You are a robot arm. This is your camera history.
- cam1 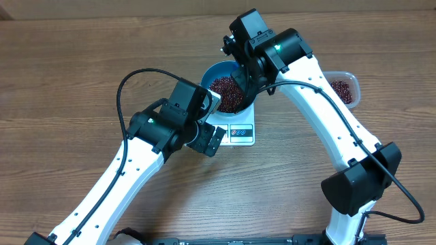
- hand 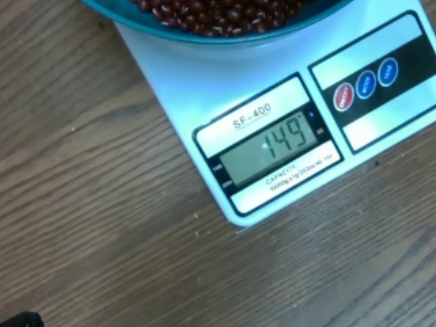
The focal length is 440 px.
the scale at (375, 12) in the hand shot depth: 236 mm
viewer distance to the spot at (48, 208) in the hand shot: 267 mm
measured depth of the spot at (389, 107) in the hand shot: 240 mm
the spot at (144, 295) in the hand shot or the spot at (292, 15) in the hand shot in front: the spot at (292, 15) in the hand shot
